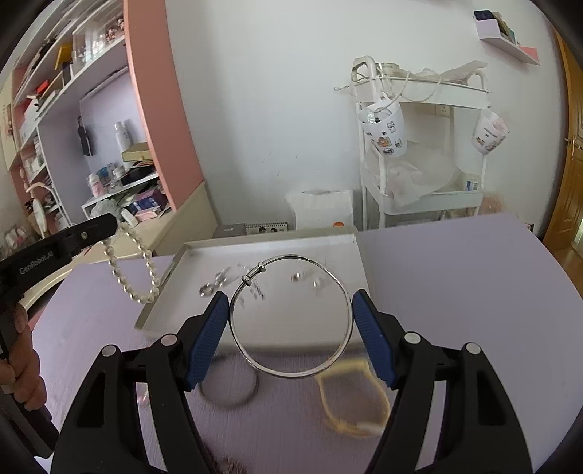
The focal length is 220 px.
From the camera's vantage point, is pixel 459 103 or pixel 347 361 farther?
pixel 459 103

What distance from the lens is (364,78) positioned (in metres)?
0.46

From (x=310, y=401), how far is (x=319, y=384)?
0.102 ft

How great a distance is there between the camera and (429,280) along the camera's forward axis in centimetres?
25.0

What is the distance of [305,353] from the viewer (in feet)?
0.67

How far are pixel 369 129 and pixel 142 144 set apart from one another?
726 mm

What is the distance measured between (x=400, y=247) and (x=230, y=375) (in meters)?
0.28

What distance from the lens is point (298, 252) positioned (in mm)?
337

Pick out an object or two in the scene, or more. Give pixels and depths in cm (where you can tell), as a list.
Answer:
- dark ring [233, 396]
- silver tray [350, 255]: 31.1 cm

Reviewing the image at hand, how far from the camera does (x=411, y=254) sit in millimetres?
294

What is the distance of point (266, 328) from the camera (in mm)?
240

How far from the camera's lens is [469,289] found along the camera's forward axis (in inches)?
8.59

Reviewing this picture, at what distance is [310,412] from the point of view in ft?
0.51

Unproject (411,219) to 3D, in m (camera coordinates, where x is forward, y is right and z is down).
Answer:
(0.805, 0.484, -0.072)

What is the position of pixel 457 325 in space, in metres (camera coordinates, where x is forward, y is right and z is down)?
(0.187, 0.189, 0.100)

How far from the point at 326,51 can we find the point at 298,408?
847mm

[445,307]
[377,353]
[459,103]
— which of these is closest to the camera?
[377,353]

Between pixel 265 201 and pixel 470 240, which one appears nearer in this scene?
pixel 470 240
